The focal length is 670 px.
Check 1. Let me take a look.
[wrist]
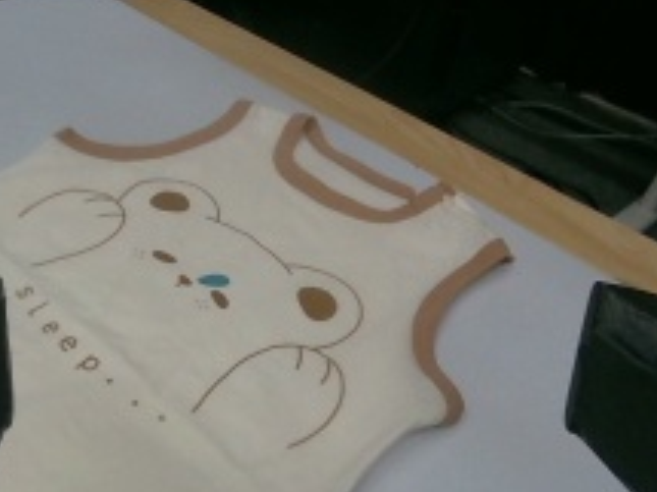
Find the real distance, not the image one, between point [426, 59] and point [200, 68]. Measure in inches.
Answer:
50.9 in
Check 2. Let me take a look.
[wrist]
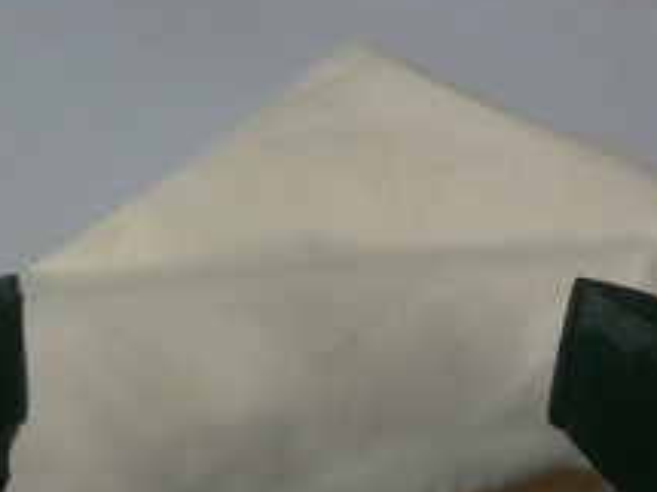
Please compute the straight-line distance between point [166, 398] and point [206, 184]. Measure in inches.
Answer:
3.2 in
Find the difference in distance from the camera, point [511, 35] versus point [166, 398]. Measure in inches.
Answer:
4.4 in
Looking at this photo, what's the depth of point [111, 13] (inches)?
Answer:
11.6 in
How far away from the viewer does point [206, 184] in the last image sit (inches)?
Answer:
8.9 in
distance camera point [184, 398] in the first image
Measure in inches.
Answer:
10.8 in
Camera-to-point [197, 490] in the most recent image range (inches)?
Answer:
6.3 in
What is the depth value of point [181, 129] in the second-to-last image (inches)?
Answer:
17.8 in
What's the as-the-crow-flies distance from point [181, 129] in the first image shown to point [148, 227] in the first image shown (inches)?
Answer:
4.5 in
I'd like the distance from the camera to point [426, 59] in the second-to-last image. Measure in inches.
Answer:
68.3 in
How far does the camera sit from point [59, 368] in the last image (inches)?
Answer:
7.0 in
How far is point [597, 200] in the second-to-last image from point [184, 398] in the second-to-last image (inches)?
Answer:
66.6 in
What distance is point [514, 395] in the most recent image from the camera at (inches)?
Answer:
7.2 in
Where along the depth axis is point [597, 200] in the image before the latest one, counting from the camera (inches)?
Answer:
70.6 in
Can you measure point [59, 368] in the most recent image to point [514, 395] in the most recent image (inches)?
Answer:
4.9 in
